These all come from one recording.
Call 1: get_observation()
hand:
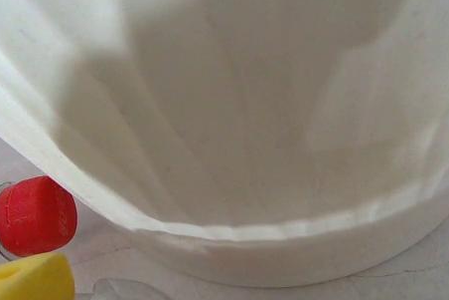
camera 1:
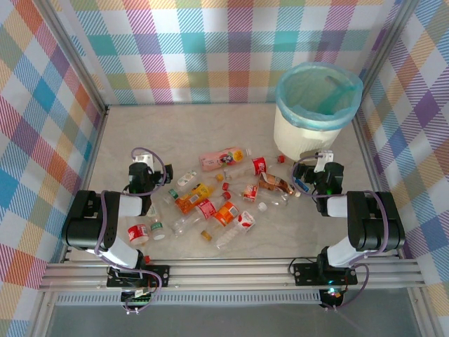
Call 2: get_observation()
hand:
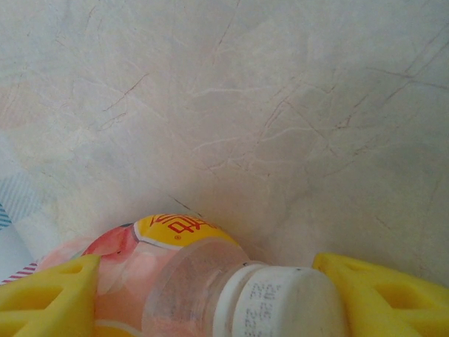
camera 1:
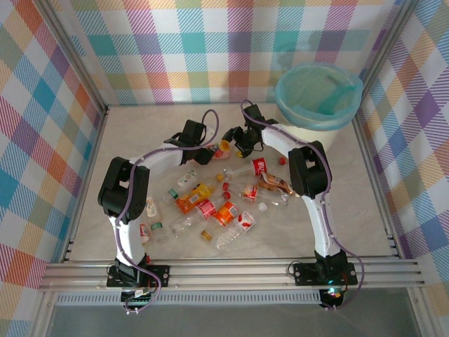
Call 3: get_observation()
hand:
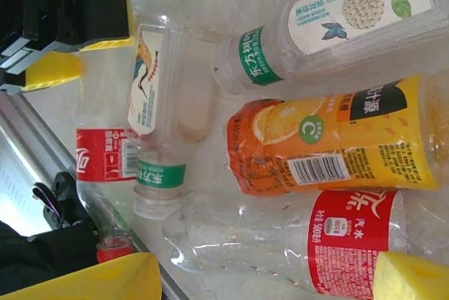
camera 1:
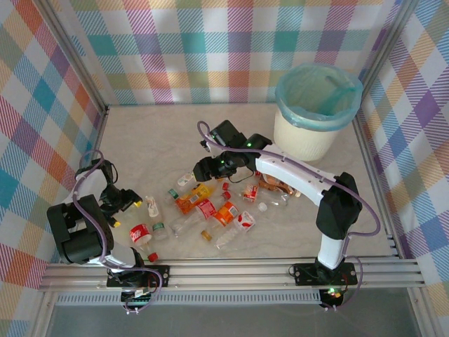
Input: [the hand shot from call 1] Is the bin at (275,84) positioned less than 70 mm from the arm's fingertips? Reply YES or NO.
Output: YES.
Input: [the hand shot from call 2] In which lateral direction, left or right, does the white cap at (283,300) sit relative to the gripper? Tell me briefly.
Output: The white cap at (283,300) lies to the gripper's right.
